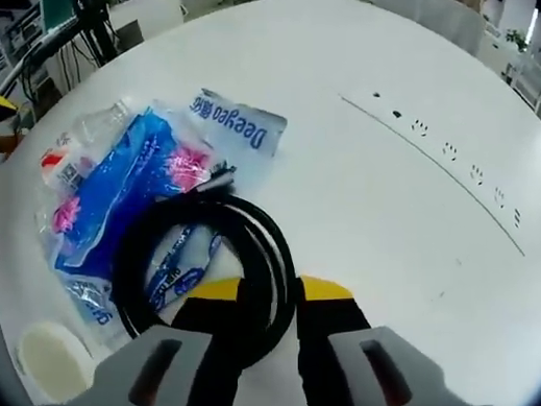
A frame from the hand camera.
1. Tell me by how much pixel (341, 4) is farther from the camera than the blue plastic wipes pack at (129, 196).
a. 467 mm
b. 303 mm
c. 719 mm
b
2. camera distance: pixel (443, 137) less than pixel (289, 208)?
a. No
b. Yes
a
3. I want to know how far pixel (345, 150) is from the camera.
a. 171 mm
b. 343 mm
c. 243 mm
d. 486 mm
a
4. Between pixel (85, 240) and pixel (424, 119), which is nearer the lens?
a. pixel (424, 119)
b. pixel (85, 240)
b
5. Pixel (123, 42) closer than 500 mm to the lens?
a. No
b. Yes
a
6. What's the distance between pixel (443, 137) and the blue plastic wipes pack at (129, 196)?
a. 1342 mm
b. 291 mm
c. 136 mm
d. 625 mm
b
